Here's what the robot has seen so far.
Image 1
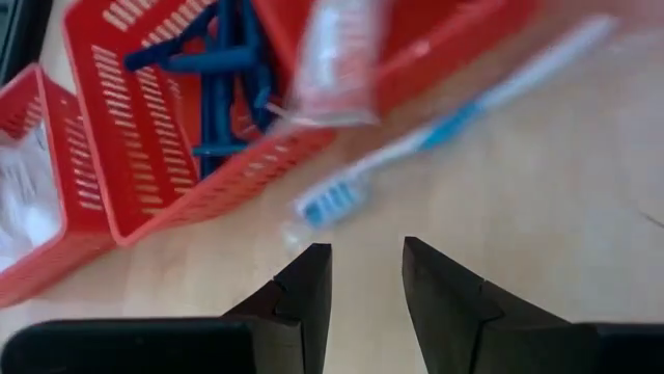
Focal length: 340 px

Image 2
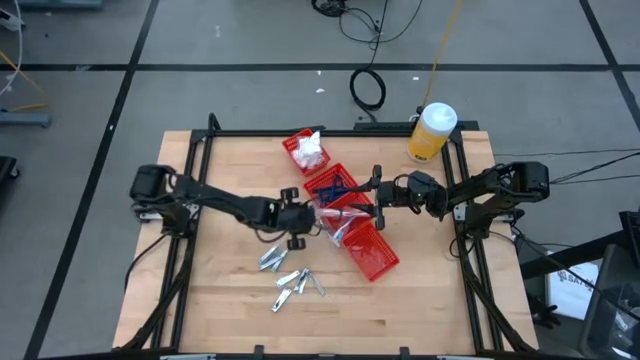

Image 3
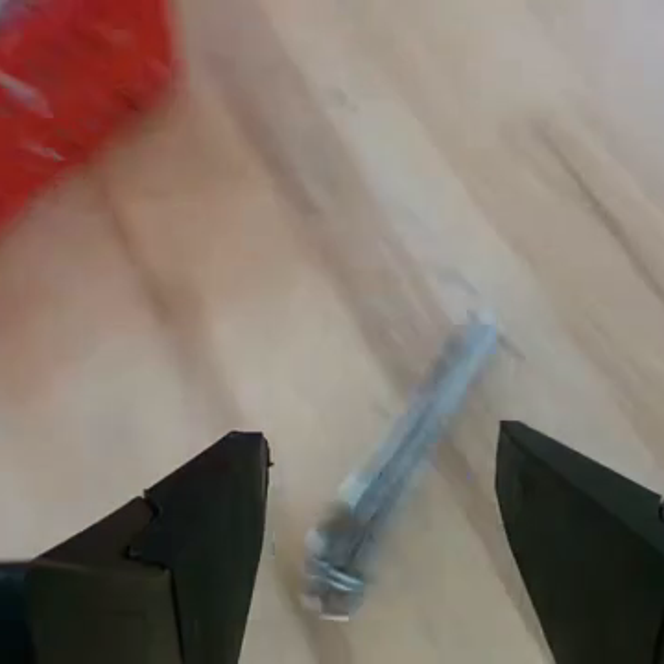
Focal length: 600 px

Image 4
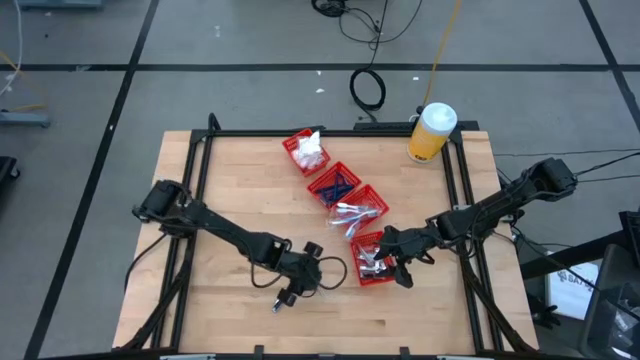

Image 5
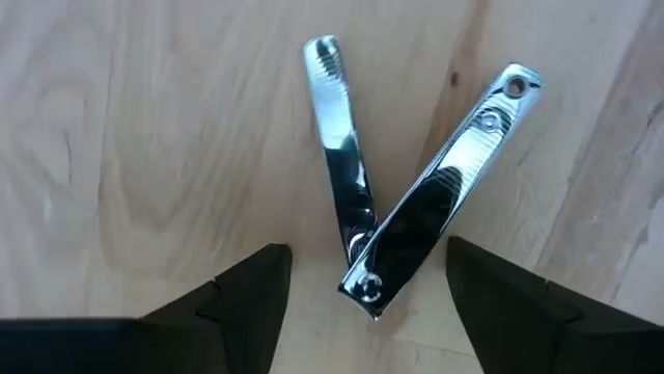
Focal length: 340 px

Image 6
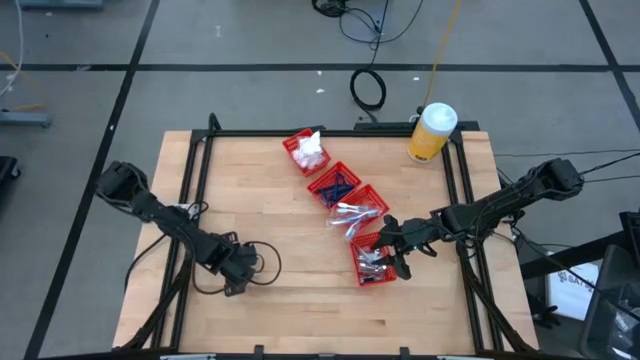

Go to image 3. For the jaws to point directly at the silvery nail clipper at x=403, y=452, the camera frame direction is down.
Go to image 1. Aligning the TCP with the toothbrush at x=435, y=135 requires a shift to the right.
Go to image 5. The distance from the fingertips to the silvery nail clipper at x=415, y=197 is 2.7 centimetres.
